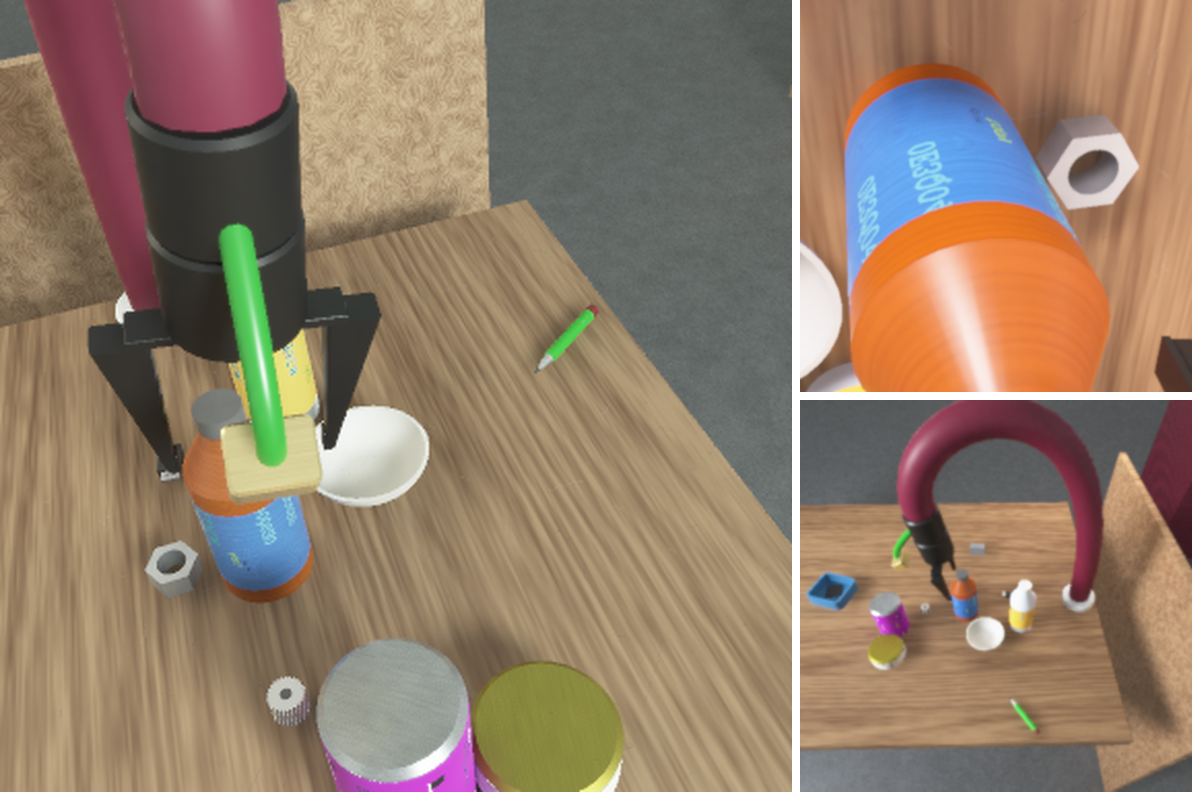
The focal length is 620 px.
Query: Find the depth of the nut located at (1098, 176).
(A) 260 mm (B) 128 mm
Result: A
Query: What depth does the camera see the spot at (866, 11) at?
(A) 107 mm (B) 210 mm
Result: B
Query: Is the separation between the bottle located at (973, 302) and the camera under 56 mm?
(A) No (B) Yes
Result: A
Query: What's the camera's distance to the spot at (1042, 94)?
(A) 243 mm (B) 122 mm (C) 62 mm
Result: A
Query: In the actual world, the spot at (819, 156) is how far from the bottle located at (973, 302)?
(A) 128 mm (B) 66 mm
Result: A
